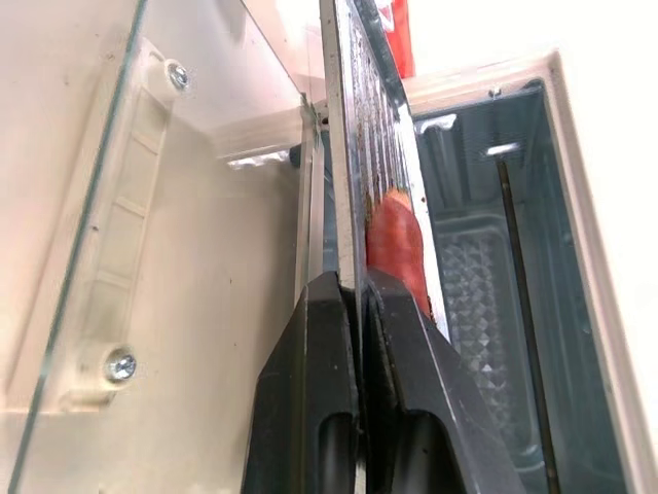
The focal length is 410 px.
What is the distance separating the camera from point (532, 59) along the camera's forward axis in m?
0.24

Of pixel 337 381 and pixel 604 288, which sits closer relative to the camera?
pixel 337 381

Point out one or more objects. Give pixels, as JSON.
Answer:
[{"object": "lowered door", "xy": [153, 237]}]

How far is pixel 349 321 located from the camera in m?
0.07

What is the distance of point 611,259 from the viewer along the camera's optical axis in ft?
0.66

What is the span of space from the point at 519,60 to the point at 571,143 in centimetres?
6.4

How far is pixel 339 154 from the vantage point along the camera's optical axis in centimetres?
8.6

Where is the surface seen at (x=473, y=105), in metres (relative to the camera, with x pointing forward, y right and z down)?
(0.284, 0.105, -0.099)

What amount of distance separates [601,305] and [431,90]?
0.568 feet

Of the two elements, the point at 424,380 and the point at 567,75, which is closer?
the point at 424,380

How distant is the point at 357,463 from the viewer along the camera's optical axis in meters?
0.07

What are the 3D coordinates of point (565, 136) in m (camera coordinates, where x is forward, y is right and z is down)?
(0.229, 0.138, -0.063)

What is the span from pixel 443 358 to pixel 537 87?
24.7cm

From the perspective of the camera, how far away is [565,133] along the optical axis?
0.754ft

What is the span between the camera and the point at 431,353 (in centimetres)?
6.3

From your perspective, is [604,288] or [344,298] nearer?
[344,298]

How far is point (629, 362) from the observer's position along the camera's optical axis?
0.19 metres

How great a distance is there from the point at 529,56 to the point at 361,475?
0.27 meters
